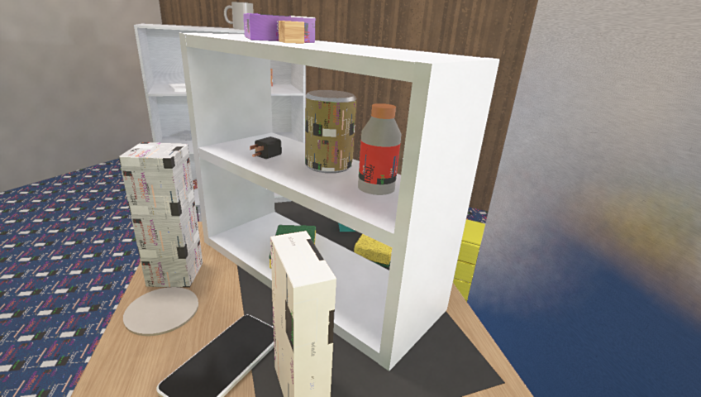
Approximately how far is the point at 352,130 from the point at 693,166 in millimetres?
448

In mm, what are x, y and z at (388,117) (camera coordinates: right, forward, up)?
(48, 468, 101)

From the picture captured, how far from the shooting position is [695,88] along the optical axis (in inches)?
18.93

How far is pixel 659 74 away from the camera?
0.525 m

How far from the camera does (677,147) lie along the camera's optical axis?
0.505m

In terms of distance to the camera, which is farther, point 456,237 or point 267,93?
point 267,93

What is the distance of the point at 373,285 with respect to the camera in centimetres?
60.5

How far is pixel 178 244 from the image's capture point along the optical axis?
22.41 inches

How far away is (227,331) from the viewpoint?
512 mm

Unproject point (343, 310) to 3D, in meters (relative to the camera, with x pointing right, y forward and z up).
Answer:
(-0.010, 0.549, -0.163)

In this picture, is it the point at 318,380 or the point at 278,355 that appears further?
the point at 278,355

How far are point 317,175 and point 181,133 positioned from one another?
1.421m

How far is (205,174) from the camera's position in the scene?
66.0 centimetres

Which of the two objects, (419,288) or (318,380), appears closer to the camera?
(318,380)

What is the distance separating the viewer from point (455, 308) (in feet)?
1.949

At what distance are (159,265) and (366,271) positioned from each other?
328mm

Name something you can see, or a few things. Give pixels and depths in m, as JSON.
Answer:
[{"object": "box", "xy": [163, 212], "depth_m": 0.546}, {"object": "phone", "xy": [221, 361], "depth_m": 0.466}]

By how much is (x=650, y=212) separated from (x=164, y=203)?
69.9cm
